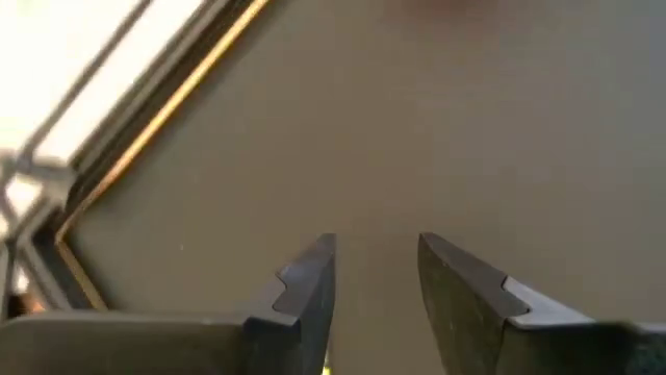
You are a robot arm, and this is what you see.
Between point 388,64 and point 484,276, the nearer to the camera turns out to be point 484,276.
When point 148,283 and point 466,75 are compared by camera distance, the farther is point 148,283.
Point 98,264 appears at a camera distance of 26.9 cm.
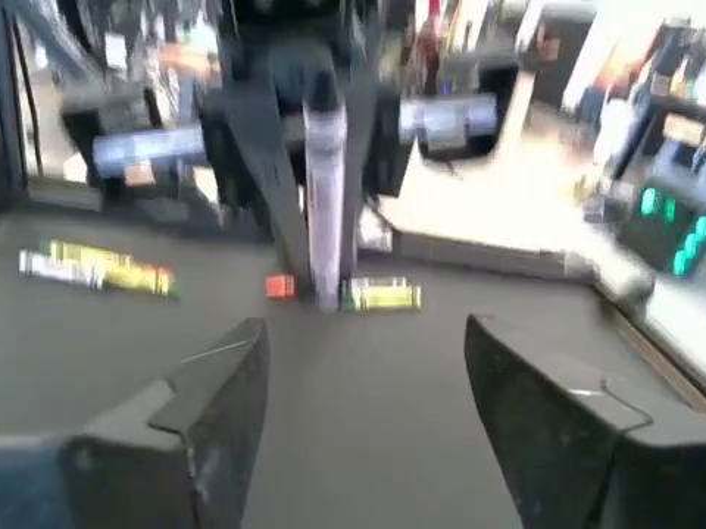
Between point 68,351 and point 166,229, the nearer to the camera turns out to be point 68,351.
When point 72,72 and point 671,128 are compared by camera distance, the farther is point 671,128.
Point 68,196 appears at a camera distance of 51.6 cm.
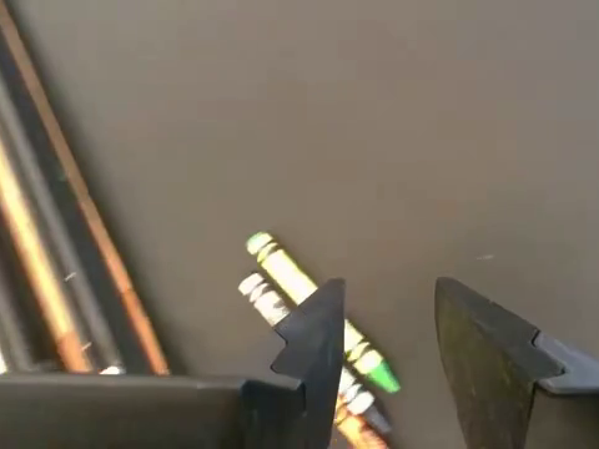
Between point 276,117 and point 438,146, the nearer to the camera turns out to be point 438,146.
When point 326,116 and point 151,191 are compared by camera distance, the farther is point 151,191.
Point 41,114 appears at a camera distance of 24.3 cm.
